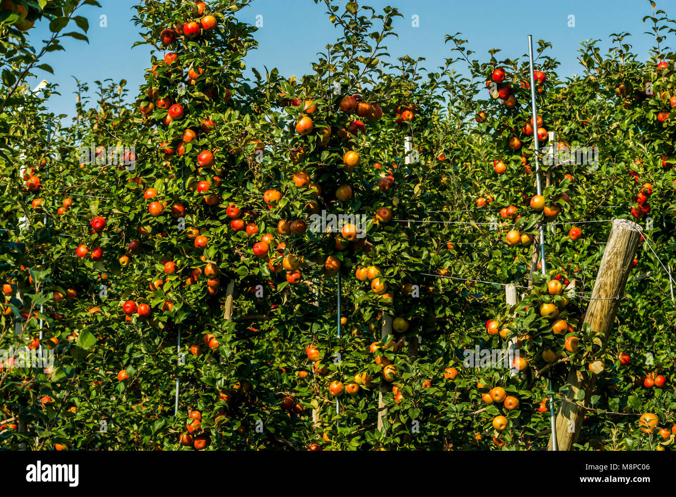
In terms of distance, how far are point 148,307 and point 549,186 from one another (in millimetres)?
3280

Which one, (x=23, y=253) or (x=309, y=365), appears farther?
(x=309, y=365)

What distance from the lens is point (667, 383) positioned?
19.2 feet

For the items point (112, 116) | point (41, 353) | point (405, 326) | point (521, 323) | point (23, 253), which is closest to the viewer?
point (23, 253)

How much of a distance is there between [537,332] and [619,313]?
324 centimetres

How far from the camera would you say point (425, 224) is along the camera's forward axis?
4.91m

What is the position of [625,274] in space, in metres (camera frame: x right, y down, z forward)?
(1.79, 0.16, 3.64)

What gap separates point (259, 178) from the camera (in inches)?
187

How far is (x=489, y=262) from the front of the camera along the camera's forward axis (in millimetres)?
5344

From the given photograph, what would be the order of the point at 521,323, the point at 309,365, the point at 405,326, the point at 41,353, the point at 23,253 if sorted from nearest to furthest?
the point at 23,253 < the point at 41,353 < the point at 521,323 < the point at 405,326 < the point at 309,365

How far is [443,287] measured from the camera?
4.55m

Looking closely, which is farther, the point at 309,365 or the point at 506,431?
the point at 309,365

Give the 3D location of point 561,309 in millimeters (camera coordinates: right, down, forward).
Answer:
(1472, 398, 3834)

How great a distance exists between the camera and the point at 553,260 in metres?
4.08

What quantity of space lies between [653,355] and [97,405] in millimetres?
5237

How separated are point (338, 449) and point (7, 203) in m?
3.24

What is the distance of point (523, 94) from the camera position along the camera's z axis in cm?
470

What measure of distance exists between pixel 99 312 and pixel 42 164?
9.07 ft

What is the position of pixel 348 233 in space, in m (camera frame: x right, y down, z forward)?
(0.07, -0.11, 4.20)

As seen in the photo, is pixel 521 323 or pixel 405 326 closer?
pixel 521 323

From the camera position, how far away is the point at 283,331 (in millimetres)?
4723

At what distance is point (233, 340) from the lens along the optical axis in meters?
4.84

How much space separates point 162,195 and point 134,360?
1473 mm
